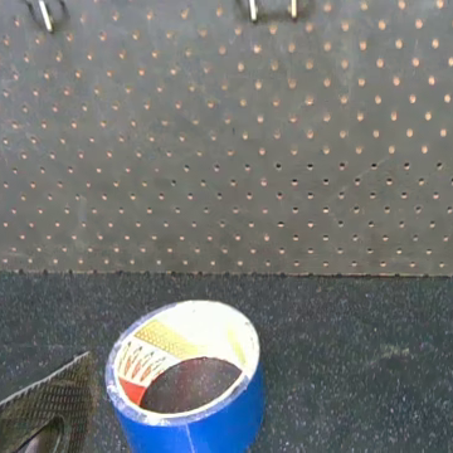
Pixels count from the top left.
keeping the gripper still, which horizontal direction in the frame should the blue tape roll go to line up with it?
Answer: right
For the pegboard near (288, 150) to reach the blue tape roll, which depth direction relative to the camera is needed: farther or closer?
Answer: closer
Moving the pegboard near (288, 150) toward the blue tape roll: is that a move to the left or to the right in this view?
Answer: left
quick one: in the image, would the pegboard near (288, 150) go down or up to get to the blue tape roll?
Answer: down
